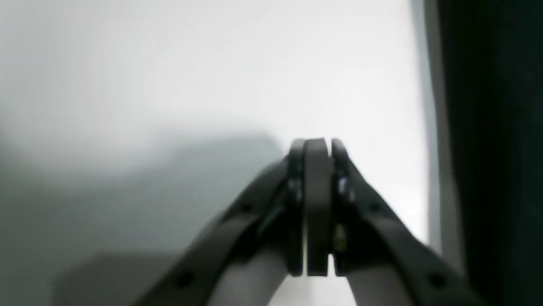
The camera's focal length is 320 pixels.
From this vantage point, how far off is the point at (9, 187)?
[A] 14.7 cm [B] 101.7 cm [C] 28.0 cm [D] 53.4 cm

[A] 14.7 cm

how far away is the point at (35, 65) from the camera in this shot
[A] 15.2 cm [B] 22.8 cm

[A] 15.2 cm

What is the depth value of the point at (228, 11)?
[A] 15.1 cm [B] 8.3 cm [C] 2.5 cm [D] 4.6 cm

[A] 15.1 cm

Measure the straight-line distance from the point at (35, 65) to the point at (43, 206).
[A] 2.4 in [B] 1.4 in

[A] 2.4 in

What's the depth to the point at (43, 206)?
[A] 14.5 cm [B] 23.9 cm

[A] 14.5 cm

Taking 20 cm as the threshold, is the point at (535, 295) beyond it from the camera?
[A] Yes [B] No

[B] No

